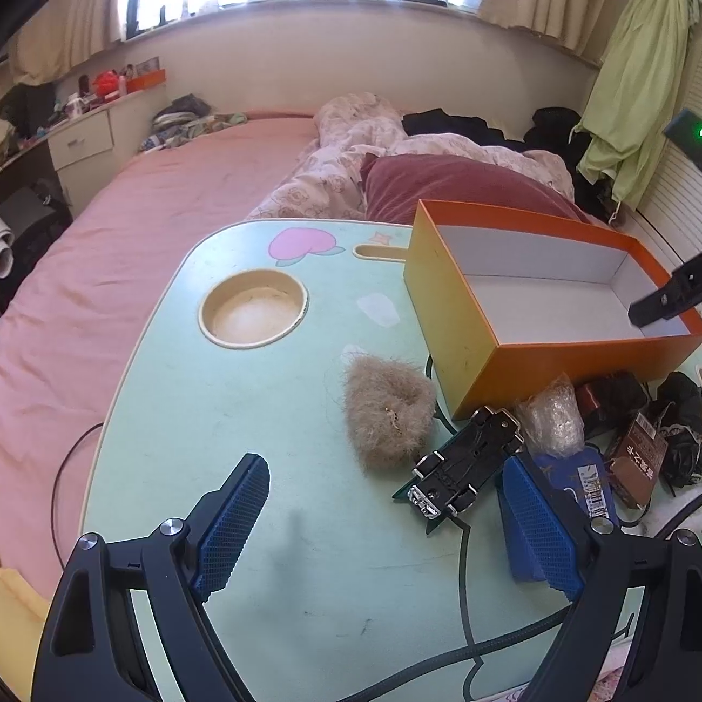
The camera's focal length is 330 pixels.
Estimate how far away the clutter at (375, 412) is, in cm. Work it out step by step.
Real span ≈ 4.4 cm
Edge pixels: (344, 409), (432, 418)
Apparent span = sqrt((432 - 344)^2 + (418 - 409)^2) = 88 px
Depth = focal length * real span / apparent span = 330 * 4.4 / 88 = 16.5 cm
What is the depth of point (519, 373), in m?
0.161
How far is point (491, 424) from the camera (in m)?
0.165
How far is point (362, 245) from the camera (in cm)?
27.3
